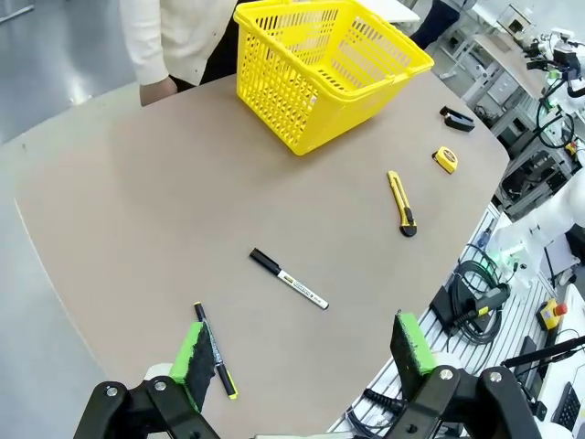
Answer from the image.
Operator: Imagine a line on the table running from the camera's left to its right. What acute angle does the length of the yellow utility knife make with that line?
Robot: 86 deg
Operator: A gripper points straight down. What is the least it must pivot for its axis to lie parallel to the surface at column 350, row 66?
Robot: 8 deg
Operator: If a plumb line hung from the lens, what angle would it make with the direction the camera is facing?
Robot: 34 deg
